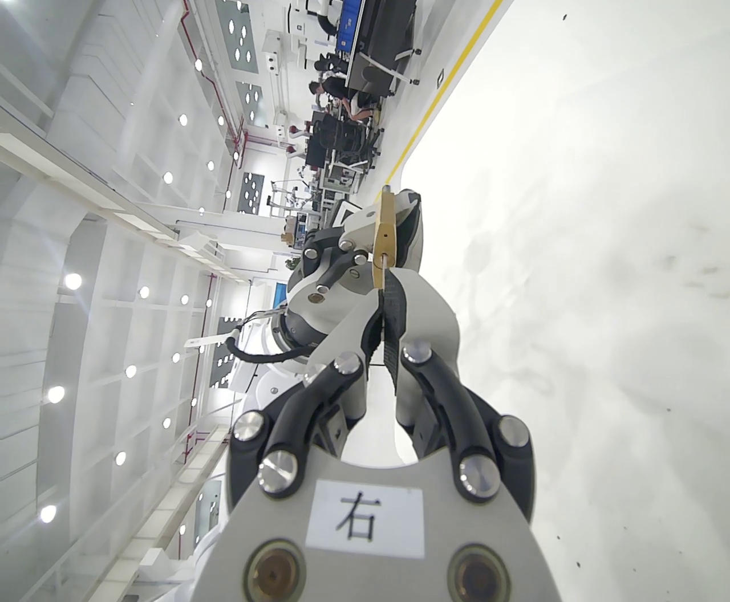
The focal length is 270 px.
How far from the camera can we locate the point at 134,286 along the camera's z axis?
3.731 m

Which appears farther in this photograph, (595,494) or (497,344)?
(497,344)

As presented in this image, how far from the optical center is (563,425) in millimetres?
196

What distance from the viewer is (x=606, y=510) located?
0.158 m

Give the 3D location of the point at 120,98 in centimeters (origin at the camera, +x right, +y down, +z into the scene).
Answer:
(-295.6, -218.3, 290.2)

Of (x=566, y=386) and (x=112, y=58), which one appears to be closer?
(x=566, y=386)

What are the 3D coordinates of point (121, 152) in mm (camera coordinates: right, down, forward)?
(-3001, -1587, 3032)

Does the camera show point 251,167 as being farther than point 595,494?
Yes

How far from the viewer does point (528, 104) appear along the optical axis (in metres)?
0.252

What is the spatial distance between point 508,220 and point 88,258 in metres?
4.335

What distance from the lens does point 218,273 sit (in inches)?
229.44

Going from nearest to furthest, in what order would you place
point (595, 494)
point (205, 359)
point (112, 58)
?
point (595, 494), point (112, 58), point (205, 359)

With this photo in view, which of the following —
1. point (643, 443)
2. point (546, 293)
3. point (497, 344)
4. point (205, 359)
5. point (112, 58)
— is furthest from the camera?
point (205, 359)

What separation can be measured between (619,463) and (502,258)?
0.183 meters

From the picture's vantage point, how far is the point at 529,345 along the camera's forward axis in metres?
0.235

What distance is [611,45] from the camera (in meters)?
0.173

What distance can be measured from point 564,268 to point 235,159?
283.35 inches

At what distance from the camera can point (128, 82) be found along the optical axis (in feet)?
9.703

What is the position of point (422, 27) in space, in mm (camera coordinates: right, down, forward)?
(556, -2759, 2796)

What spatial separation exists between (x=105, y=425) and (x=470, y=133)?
515.0cm

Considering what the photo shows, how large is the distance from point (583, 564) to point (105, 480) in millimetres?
5455

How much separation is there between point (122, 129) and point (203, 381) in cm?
470.4

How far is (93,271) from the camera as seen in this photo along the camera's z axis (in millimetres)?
2992
